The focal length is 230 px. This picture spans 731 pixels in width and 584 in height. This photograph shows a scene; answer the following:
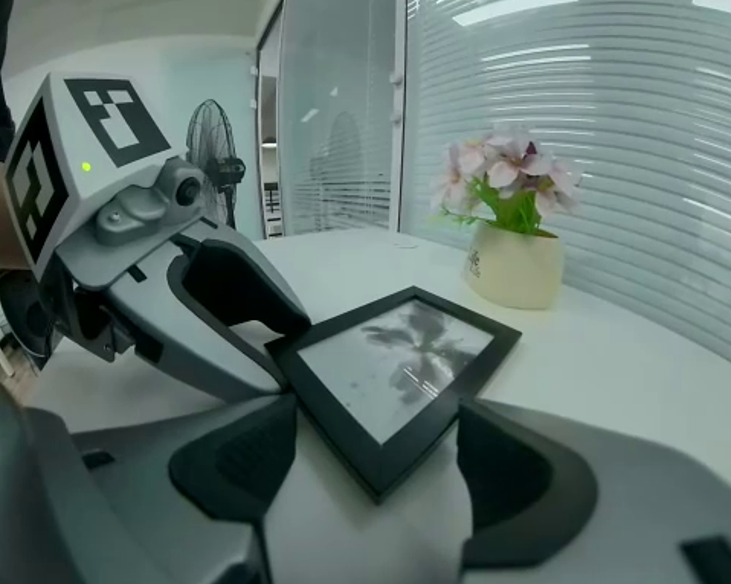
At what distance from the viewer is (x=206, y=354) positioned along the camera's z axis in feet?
0.284

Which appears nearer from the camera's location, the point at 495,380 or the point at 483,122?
the point at 495,380

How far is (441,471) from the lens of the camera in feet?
0.298

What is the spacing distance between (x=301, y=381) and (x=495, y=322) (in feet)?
0.526

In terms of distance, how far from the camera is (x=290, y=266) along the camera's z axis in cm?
34.5

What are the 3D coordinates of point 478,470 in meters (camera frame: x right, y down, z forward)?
(0.036, 0.058, 0.059)

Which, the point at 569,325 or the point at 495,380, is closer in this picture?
the point at 495,380

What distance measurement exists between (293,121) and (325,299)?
4.039 feet

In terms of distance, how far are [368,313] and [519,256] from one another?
176 millimetres

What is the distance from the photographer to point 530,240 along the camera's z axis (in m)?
0.210

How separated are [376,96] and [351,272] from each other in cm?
66.4

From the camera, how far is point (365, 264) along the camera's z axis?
0.356 metres

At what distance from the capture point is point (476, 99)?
37.7cm

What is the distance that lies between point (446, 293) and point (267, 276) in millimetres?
196

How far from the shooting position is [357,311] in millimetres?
197

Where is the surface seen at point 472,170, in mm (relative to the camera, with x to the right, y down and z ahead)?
(100, -115, 189)

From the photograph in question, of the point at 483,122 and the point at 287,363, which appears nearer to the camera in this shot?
the point at 287,363

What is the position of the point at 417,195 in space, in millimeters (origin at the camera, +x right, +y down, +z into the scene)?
(136, -254, 571)

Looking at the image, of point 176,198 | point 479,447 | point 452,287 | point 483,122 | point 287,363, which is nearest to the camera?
point 479,447

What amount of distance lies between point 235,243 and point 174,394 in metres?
0.118

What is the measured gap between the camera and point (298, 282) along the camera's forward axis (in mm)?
287

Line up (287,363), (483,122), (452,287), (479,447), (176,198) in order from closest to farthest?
(479,447), (176,198), (287,363), (452,287), (483,122)

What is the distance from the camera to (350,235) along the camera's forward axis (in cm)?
54.5
